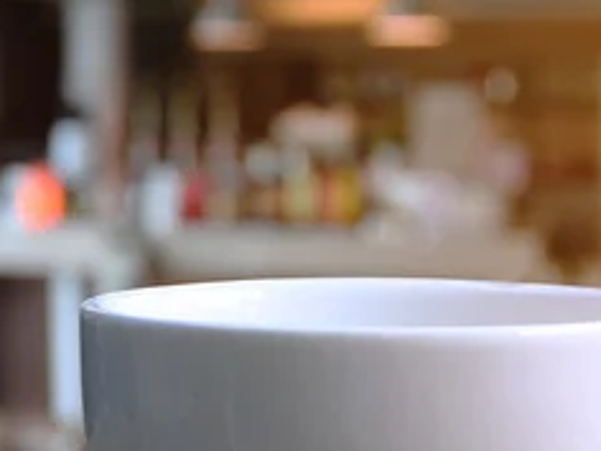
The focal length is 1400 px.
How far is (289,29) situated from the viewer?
17.1 ft

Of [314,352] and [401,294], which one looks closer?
[314,352]

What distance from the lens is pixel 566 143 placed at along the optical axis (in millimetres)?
5680

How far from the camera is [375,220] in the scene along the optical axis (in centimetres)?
398

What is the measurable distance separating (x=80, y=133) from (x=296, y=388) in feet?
14.8

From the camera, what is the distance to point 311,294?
0.40m

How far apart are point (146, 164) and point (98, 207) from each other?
111 centimetres

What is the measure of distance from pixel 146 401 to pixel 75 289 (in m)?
3.80

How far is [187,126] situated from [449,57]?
1100 millimetres

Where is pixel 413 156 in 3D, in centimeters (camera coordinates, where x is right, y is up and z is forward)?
(44, 27, 550)

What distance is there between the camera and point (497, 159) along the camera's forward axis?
17.8 ft

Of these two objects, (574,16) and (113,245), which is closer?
(113,245)

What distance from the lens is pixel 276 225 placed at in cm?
386

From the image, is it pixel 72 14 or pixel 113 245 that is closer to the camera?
pixel 113 245

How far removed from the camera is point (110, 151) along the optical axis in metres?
5.21

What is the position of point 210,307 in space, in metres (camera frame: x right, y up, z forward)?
(-0.02, -0.02, 0.38)

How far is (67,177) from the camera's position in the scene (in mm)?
4448

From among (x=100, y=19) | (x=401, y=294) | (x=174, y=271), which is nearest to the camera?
(x=401, y=294)

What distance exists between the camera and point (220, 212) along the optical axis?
165 inches

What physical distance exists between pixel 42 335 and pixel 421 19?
1.60 meters

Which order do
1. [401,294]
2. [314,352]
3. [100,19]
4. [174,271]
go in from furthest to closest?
[100,19] > [174,271] > [401,294] > [314,352]

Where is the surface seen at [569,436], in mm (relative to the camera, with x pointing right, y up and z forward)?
(56, -44, 291)

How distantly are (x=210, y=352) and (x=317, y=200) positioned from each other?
3867 millimetres
